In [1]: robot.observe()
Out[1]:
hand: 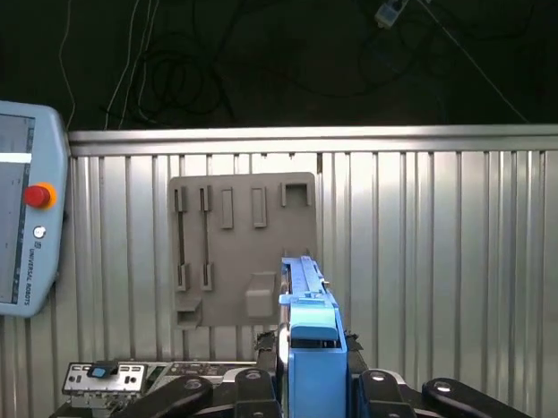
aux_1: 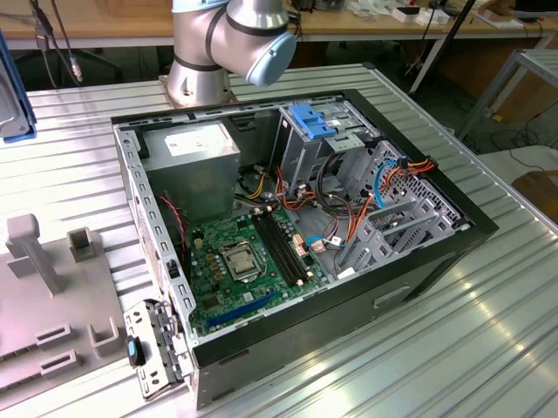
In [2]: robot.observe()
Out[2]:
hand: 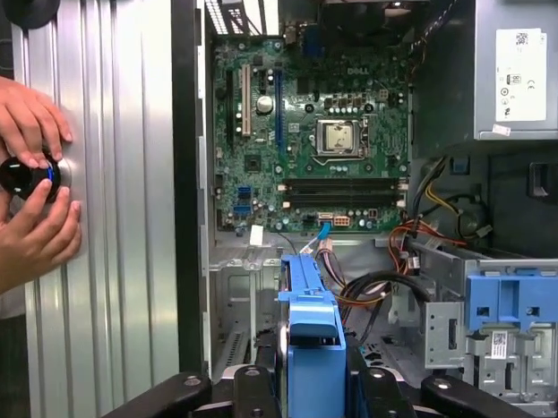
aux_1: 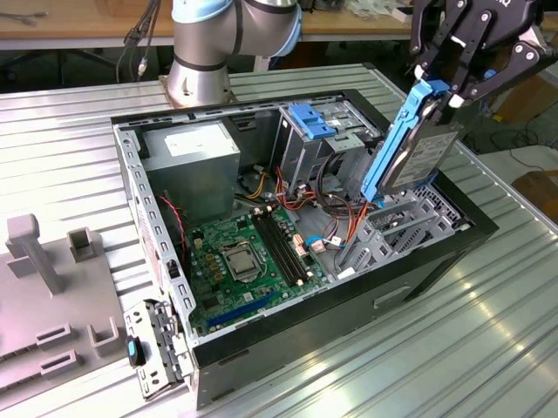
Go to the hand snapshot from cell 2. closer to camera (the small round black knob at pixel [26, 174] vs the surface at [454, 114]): surface at [454, 114]
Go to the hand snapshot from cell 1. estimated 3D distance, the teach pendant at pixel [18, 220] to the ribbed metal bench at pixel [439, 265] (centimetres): 59.4
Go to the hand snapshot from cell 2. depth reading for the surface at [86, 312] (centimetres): 47.5
